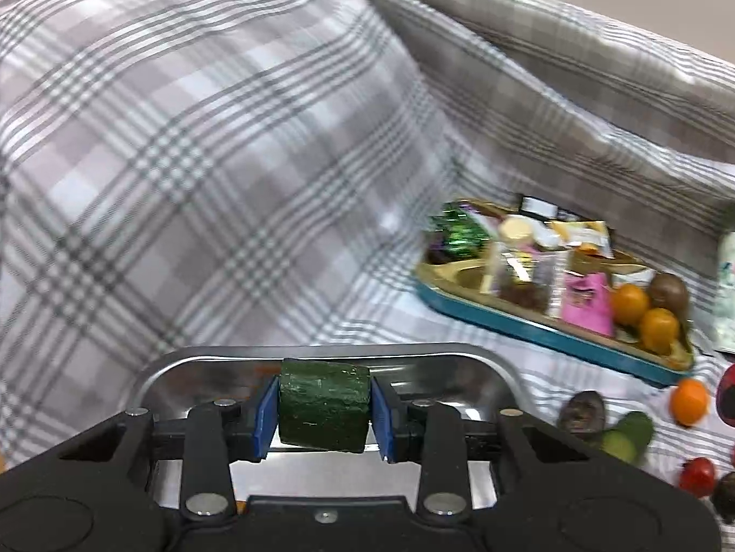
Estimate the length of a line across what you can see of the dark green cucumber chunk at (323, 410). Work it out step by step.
Physical span ≈ 3.2 cm
Edge pixels: (320, 448), (327, 362)
Apparent span = √((327 - 320)² + (448 - 362)²) = 86 px
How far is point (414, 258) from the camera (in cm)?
39.7
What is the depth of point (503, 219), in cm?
41.5
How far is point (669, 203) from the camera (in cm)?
37.5
